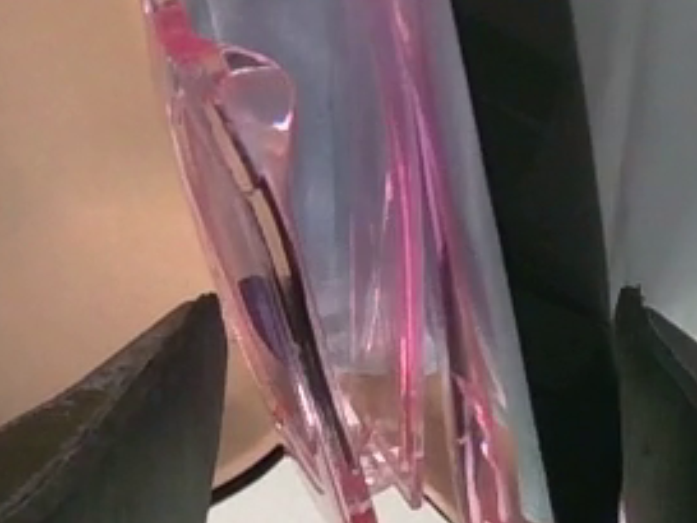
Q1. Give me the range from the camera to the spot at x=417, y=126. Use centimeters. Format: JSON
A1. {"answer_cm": 11.8}

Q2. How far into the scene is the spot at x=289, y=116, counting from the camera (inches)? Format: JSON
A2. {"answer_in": 4.9}

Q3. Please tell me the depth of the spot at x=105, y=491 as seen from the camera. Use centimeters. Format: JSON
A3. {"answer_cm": 9.6}

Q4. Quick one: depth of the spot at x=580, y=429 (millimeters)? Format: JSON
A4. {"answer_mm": 127}

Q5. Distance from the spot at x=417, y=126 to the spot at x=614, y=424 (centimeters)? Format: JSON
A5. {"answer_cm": 4.3}

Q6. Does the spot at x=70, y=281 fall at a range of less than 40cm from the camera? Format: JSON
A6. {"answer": true}

